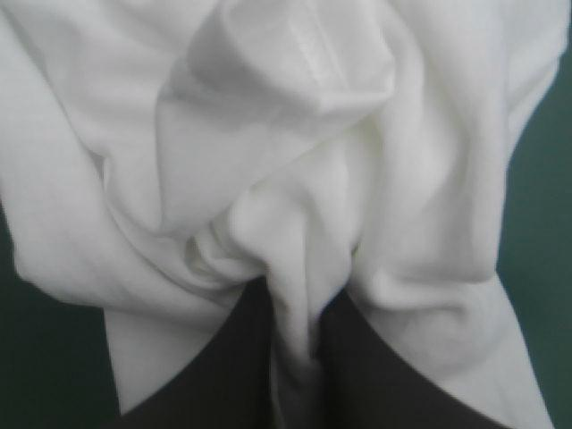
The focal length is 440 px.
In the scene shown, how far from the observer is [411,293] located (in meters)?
0.107

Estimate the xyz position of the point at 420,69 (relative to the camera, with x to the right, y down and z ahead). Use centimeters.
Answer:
(3.2, -3.0, 10.6)

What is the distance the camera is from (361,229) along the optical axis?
4.23 inches

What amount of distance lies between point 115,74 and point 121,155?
21 millimetres

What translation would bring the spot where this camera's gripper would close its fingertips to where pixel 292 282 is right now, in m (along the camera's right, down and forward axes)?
(0.000, -0.012, -0.021)

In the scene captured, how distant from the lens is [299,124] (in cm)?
10.2

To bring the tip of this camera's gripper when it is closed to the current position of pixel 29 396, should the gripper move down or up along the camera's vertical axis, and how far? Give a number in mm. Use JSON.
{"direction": "down", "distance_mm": 31}

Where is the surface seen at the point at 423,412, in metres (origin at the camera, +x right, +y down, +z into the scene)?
(0.019, 0.030, 0.062)

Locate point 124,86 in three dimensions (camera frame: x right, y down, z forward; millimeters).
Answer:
(-42, -28, 115)

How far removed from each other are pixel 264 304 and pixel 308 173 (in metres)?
0.032

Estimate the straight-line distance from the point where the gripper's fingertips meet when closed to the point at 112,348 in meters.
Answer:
0.052

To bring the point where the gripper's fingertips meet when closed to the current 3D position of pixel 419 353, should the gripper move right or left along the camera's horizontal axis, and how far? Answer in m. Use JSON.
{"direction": "right", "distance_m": 0.032}

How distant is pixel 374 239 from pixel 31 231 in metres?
0.086

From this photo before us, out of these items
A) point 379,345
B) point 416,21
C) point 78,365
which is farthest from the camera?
point 78,365

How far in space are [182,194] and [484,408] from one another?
93 millimetres

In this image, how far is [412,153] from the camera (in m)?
0.105

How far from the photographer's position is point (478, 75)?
10.2cm

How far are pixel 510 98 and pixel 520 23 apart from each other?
0.060 ft

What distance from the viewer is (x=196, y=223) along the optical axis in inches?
4.22

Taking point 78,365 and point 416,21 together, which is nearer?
point 416,21

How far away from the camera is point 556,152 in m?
0.108

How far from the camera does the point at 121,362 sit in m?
0.126

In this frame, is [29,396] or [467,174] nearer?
[467,174]

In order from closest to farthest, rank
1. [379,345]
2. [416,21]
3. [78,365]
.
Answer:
[379,345] < [416,21] < [78,365]

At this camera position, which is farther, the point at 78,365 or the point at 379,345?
the point at 78,365

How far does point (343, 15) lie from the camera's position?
10.4 cm
